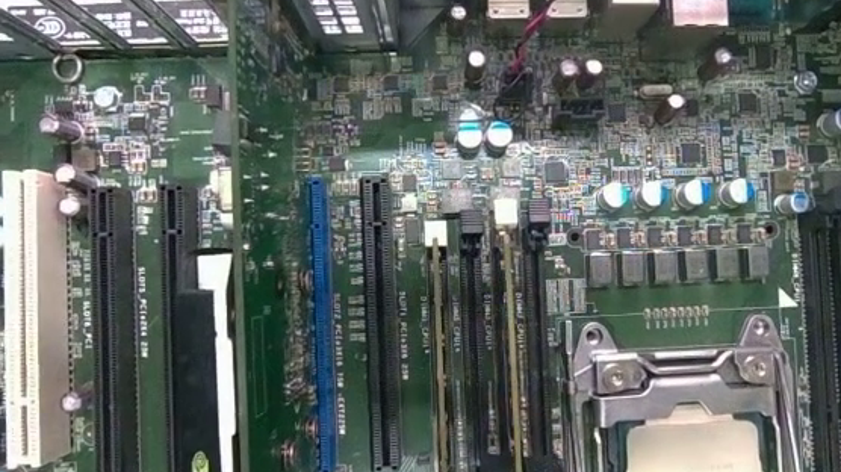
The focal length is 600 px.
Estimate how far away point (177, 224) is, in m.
0.18
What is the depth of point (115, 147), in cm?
18.8
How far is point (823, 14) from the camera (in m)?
0.19
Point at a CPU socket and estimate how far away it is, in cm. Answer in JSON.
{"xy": [687, 454], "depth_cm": 18.7}
